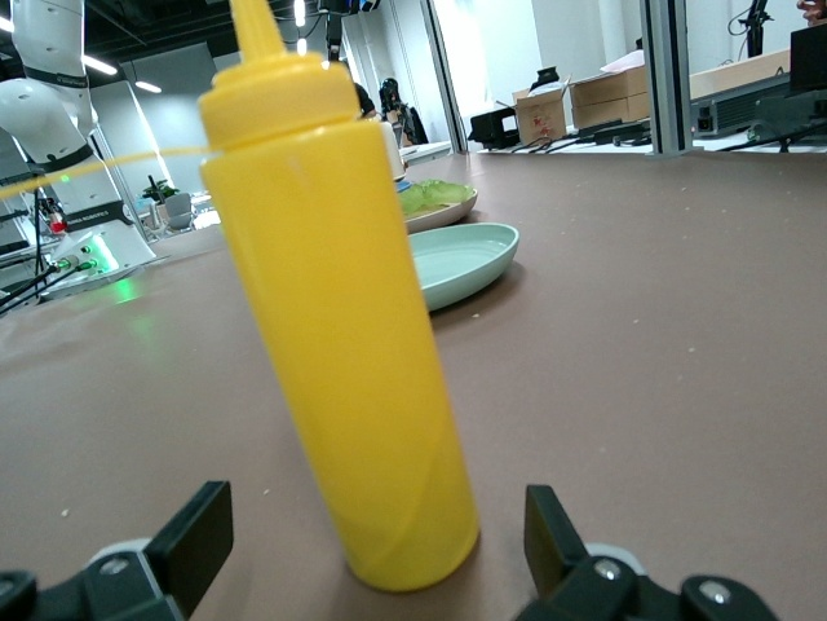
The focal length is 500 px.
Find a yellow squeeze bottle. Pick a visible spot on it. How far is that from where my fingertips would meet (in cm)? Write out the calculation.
Where the fingertips would meet: at (383, 494), depth ≈ 16.4 cm
Yellow squeeze bottle: at (330, 311), depth ≈ 11.9 cm
Forward = object depth - fingertip depth = 11.9 - 16.4 = -4.5 cm
Right of the fingertips ≈ -1.0 cm
Down from the fingertips ≈ -6.0 cm
Distance = √(forward² + right² + down²) = √((-4.5)² + (-1.0)² + (-6.0)²) = 7.6 cm
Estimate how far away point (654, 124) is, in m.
0.71
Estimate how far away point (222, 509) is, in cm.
14.3
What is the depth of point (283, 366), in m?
0.13
